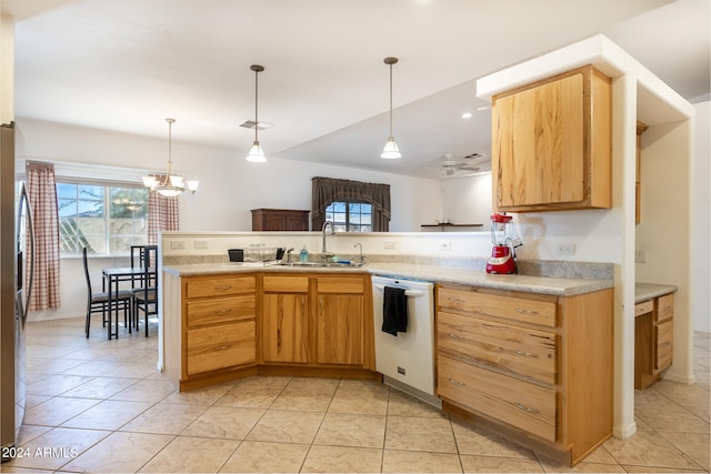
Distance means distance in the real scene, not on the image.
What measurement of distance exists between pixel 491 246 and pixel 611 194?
83cm

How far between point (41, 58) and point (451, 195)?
27.8ft

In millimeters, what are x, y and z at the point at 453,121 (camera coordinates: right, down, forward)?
(1465, -1722, 5645)

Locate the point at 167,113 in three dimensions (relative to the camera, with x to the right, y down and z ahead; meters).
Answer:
(-2.29, -1.50, 4.61)

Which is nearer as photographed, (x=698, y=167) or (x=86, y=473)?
(x=86, y=473)

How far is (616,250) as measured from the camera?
84.4 inches

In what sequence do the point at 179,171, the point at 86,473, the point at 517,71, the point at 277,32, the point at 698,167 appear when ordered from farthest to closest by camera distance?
the point at 179,171, the point at 698,167, the point at 277,32, the point at 517,71, the point at 86,473

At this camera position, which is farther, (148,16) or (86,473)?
(148,16)

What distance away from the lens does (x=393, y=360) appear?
8.87 ft

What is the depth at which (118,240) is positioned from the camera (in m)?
5.82

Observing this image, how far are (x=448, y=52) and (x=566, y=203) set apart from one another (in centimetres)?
167

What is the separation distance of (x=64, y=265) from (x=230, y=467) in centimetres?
499

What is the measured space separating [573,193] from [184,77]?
340 cm

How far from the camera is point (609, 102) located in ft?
7.04

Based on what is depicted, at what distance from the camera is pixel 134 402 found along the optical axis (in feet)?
8.52

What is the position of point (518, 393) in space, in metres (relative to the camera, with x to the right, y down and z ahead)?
(0.84, 0.81, 1.96)

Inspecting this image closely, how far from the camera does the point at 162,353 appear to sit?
3.19 meters

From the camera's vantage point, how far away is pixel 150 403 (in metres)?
2.58

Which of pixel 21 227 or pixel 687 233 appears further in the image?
pixel 687 233

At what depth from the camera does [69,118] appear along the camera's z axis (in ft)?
15.9

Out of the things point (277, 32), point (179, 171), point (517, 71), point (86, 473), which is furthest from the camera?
point (179, 171)

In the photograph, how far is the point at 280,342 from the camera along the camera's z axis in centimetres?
302

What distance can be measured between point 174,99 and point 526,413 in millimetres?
4315
